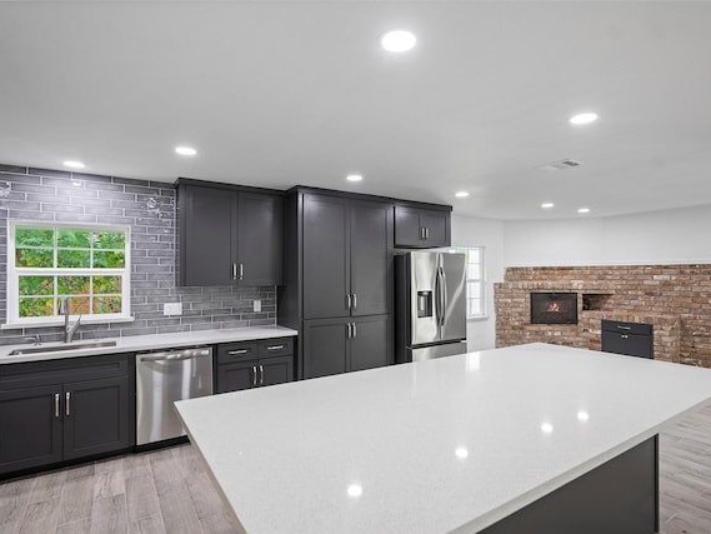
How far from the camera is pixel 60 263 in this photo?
3.59m

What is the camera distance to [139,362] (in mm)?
3300

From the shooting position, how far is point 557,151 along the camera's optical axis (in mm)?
2968

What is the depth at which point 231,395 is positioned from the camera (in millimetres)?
1880

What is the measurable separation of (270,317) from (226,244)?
0.93 metres

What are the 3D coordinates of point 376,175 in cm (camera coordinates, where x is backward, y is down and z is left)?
(-363, -80, -19)

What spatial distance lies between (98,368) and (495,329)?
18.1ft

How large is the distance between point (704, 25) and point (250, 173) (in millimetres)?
3002

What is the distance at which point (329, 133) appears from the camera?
2.59m

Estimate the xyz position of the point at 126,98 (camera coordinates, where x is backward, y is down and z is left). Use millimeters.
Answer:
(-2101, -840, 1136)

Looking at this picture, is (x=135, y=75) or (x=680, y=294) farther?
(x=680, y=294)

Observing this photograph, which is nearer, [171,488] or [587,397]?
[587,397]

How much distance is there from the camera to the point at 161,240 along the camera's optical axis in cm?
391

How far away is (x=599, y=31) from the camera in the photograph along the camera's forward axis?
1.50 metres

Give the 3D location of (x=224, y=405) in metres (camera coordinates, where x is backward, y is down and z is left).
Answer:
(-1.72, 0.57, 0.54)

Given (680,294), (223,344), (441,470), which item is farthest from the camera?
(680,294)

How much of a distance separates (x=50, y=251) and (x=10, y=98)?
72.3 inches

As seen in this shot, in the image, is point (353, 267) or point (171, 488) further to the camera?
point (353, 267)

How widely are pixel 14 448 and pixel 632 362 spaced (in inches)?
162

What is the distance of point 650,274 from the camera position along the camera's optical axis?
5.76 meters

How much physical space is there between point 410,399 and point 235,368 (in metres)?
2.31

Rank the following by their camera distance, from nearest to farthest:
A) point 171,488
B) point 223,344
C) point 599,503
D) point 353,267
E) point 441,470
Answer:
point 441,470 < point 599,503 < point 171,488 < point 223,344 < point 353,267

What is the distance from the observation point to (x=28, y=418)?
2.96 metres
